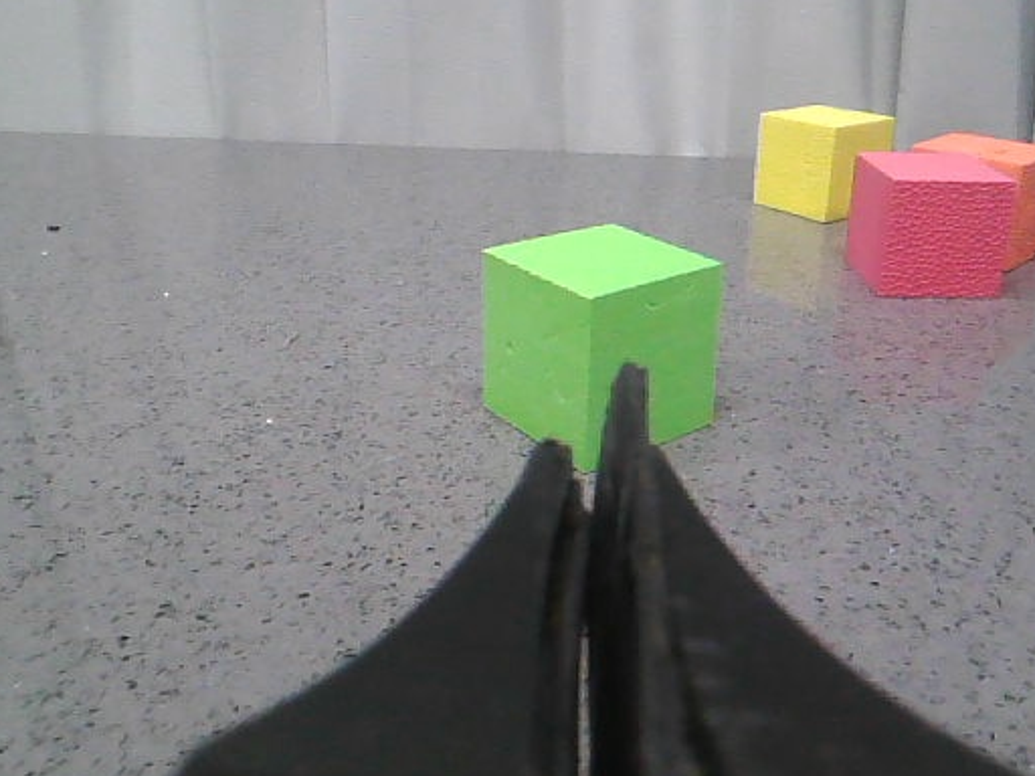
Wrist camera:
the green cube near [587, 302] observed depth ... 12in
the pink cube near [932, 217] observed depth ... 19in
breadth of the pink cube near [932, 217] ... 3in
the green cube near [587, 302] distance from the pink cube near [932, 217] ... 9in
